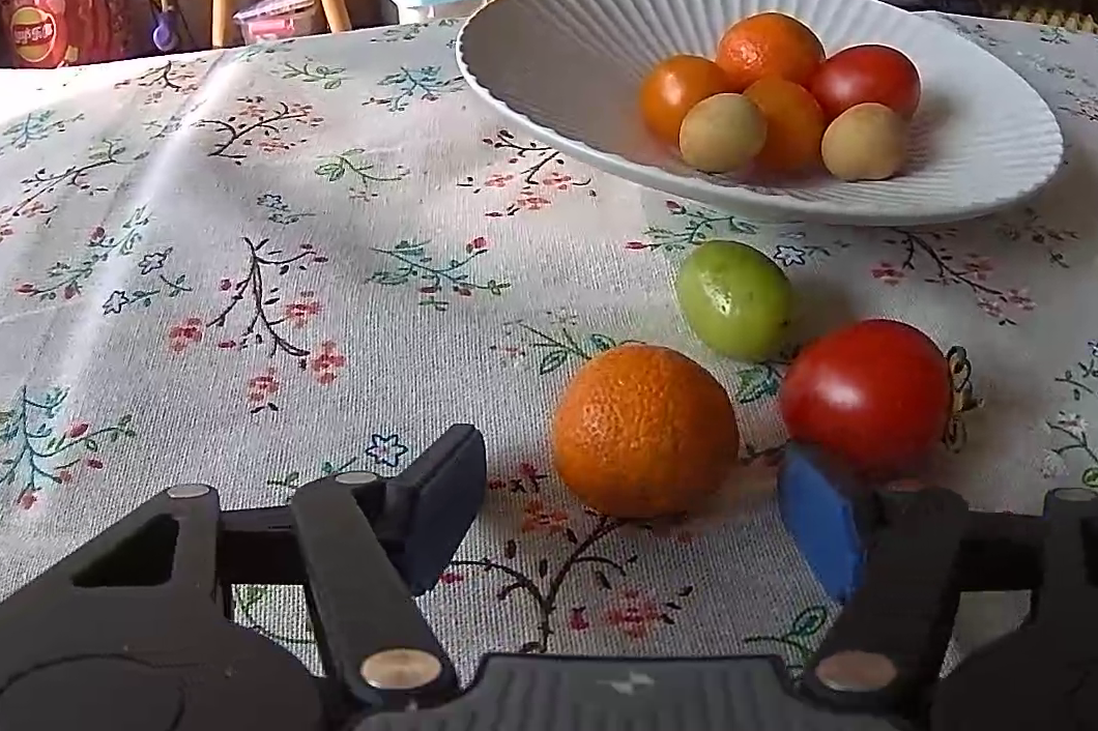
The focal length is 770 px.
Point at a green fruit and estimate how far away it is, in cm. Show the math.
Location: (734, 298)
Endpoints: (674, 289), (794, 313)
Size in the image = √((794 - 674)² + (313 - 289)²) = 122 px
Physical size ≈ 3.0 cm
Distance = focal length · physical size / size in the image = 770 · 3.0 / 122 = 18.9 cm
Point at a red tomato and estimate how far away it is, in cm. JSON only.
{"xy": [866, 397], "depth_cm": 14.3}
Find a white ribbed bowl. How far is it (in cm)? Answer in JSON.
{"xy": [549, 32], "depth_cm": 27.2}
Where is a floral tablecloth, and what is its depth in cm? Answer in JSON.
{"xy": [135, 234], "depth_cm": 20.5}
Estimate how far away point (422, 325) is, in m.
0.18
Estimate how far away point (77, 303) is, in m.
0.18
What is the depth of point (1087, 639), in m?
0.06
